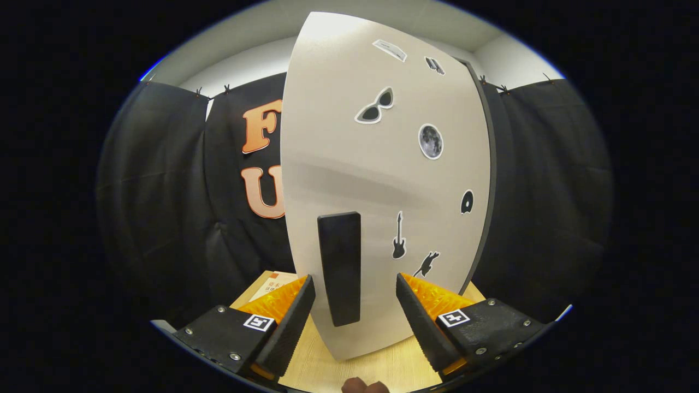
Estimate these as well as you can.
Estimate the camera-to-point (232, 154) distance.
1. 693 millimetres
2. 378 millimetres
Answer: 1
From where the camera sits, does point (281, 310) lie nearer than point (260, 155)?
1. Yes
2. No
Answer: 1
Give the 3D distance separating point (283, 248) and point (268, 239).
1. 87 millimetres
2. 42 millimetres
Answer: 1
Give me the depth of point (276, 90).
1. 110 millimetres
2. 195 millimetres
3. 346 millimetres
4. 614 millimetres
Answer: 4
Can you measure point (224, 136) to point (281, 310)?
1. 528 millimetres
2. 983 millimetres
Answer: 2
